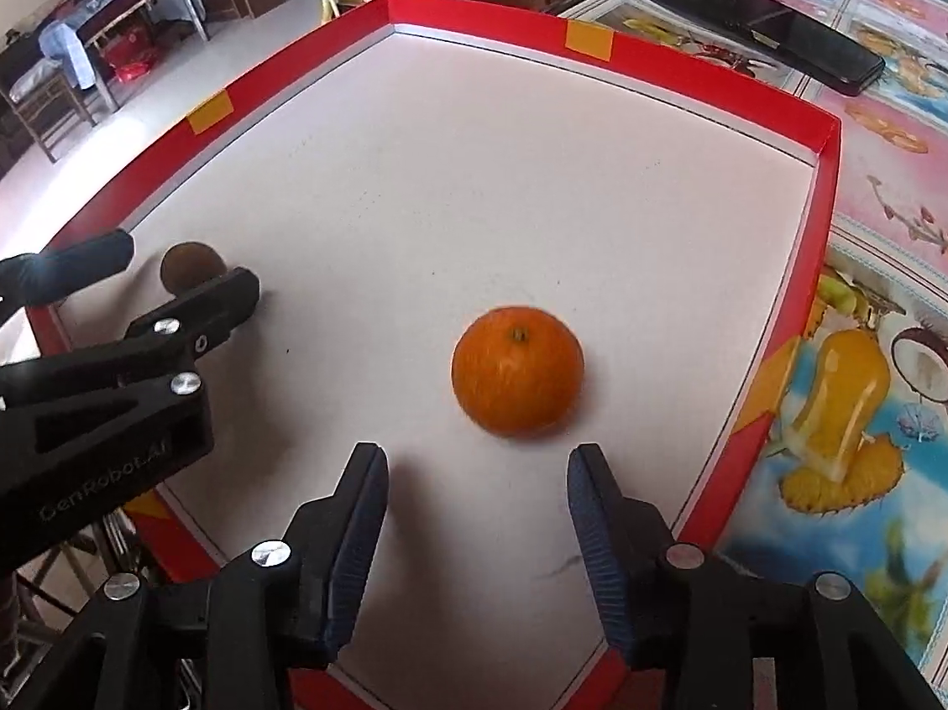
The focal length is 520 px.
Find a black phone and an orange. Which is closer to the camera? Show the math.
Black phone: at (762, 23), depth ≈ 24.9 cm
Orange: at (515, 363), depth ≈ 11.7 cm
Compare the depths: 11.7 < 24.9
Closer: orange
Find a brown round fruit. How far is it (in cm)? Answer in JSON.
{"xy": [188, 265], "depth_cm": 15.8}
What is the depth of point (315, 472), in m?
0.14
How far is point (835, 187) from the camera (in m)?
0.14
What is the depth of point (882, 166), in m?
0.18
